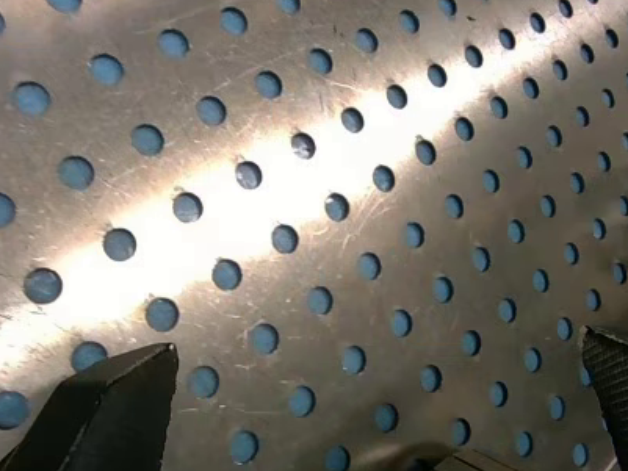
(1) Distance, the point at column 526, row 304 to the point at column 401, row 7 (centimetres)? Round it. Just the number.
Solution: 8
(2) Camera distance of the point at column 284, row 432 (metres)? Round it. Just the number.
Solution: 0.12
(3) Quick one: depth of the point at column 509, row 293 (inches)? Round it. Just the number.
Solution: 6
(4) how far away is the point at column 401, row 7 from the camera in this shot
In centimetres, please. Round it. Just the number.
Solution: 15
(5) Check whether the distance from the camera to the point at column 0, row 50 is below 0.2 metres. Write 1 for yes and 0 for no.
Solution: 1
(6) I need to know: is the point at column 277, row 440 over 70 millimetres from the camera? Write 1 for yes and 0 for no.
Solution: 1
